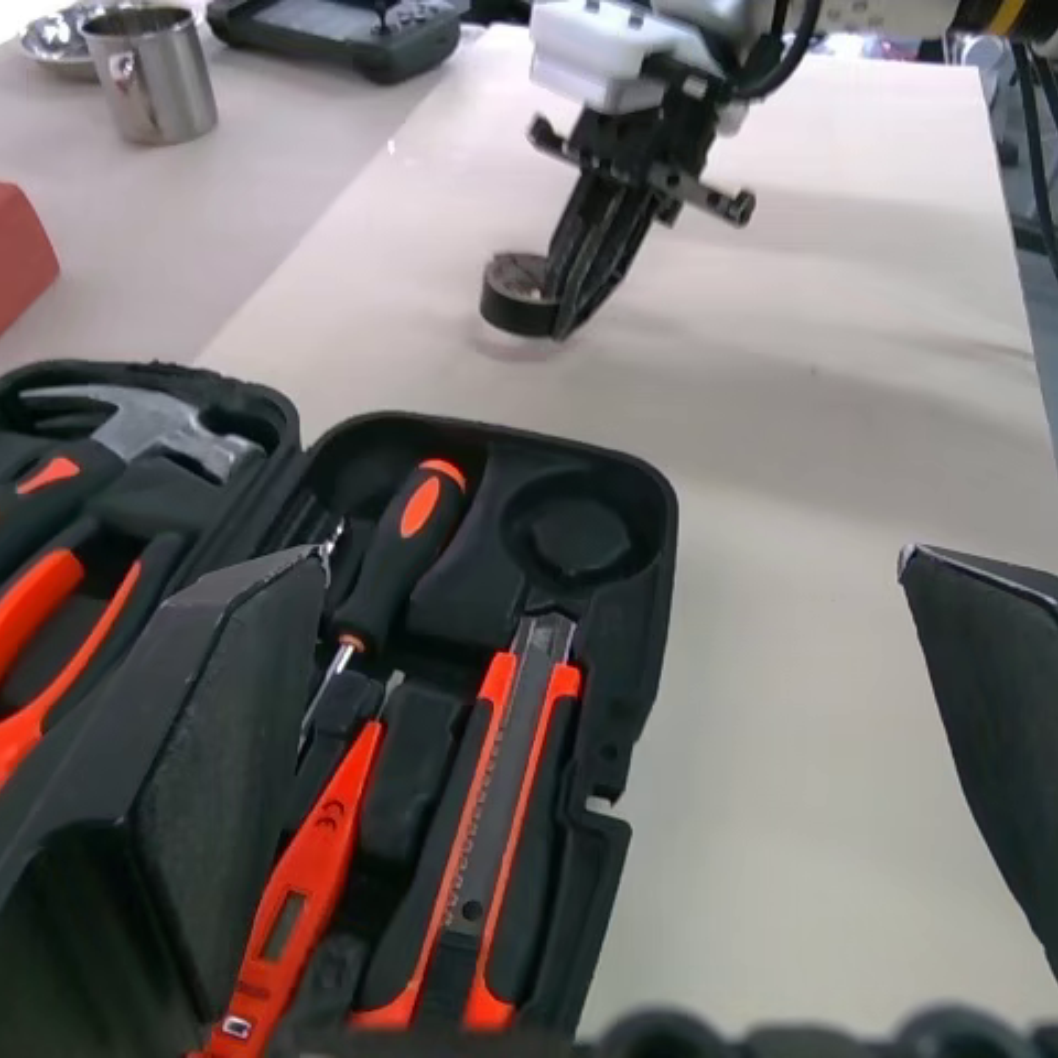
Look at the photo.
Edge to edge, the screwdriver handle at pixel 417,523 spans 2.2 centimetres.
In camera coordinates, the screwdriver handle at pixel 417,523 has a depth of 30.5 centimetres.
